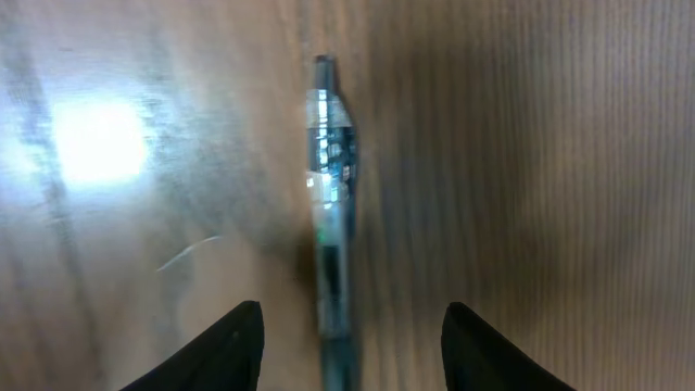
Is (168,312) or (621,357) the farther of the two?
(621,357)

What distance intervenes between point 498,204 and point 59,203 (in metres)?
0.142

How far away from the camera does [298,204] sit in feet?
0.374

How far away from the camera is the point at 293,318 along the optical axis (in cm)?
12.2

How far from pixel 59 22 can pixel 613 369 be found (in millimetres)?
245

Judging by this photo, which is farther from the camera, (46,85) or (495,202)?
(495,202)

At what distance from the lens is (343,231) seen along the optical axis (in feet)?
0.374

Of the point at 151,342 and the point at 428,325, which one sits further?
the point at 428,325

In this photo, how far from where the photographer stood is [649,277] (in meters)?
0.155

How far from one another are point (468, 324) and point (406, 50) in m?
0.083

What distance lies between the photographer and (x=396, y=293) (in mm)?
129

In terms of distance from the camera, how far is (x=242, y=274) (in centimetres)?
11.5

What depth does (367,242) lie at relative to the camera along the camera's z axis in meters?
0.122

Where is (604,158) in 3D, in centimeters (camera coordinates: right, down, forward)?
(10.0, -1.5, 13.7)

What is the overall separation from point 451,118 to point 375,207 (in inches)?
1.57

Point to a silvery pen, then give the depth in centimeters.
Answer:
(329, 206), 10.8 centimeters

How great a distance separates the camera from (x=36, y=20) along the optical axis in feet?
0.295

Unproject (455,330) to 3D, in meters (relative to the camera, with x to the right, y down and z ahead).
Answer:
(0.025, 0.032, 0.083)
